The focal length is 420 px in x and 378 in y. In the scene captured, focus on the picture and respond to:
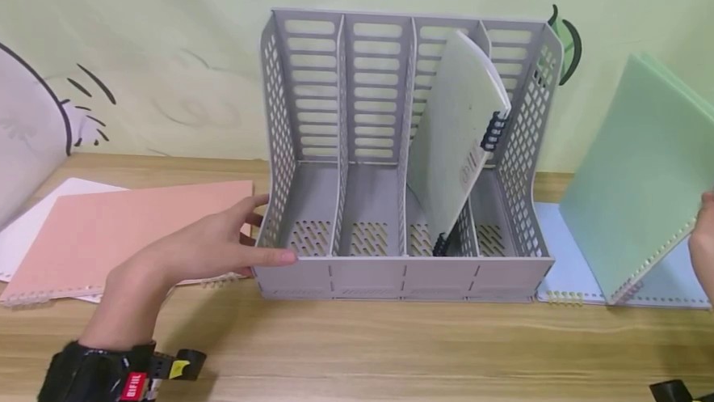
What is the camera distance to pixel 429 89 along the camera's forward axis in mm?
550

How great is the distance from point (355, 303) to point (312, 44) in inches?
13.91

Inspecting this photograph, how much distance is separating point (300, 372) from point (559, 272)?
0.340 m

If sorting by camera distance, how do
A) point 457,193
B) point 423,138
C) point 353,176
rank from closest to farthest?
1. point 457,193
2. point 423,138
3. point 353,176

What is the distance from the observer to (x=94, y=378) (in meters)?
0.349

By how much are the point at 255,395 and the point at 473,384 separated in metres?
0.221

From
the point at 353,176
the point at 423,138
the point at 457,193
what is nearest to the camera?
the point at 457,193

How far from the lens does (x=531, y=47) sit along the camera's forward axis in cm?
49.8

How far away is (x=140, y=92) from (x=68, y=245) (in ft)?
0.769

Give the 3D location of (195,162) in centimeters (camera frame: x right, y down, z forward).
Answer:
(-25.5, -7.0, 69.5)

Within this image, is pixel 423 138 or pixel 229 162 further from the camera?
pixel 229 162

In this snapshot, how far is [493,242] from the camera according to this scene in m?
0.570

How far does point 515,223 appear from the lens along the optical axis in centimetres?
56.5

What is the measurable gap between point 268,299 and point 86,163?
41.4 centimetres

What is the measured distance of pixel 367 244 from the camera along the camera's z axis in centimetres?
56.8

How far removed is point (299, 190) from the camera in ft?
2.114

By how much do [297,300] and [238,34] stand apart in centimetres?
36.3

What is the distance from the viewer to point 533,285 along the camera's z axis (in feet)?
1.573

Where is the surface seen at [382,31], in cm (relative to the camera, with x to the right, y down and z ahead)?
(3.1, -22.7, 49.6)

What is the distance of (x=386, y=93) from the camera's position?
0.565 metres

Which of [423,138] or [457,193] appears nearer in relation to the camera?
[457,193]

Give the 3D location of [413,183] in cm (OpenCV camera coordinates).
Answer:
(8.8, -3.1, 63.6)
